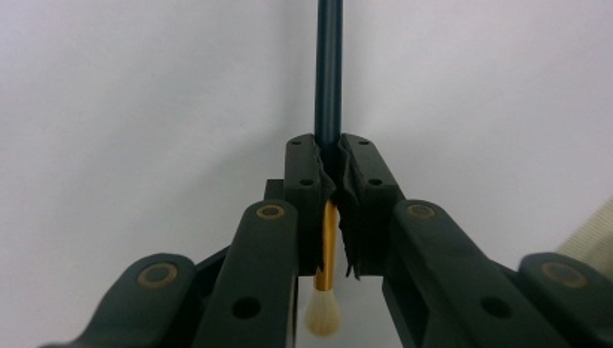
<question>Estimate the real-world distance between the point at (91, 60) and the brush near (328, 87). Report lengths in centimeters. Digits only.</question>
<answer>8.2</answer>
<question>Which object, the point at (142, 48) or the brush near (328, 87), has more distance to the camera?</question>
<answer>point at (142, 48)</answer>
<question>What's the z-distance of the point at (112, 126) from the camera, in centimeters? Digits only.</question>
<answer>11.3</answer>
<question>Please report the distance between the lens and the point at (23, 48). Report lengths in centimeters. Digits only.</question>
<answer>10.6</answer>
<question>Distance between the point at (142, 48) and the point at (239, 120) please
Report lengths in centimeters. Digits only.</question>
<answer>4.0</answer>
